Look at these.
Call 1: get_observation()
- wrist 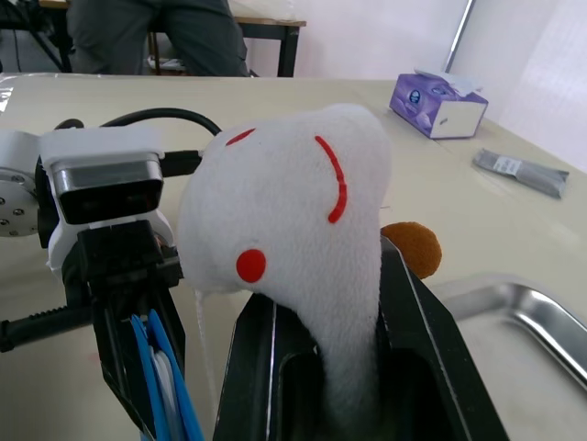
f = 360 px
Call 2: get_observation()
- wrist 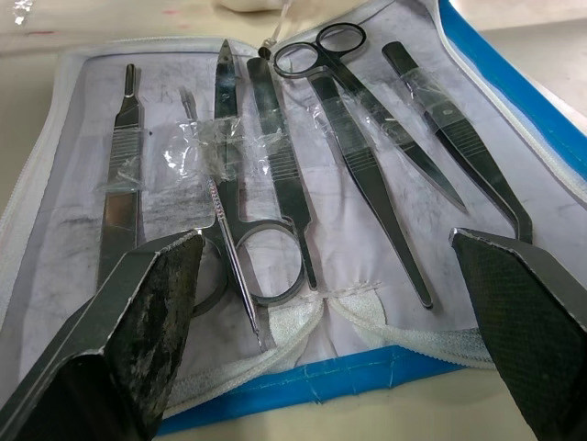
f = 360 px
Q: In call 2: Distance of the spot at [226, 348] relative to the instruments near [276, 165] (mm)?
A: 63
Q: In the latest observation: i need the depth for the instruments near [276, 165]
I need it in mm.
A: 127
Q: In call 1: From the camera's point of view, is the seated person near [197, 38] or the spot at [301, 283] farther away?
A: seated person near [197, 38]
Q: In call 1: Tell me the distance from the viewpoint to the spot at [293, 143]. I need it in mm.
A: 75
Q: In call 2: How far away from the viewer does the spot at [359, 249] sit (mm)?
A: 108
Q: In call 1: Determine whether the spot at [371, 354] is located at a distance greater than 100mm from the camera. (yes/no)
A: No.
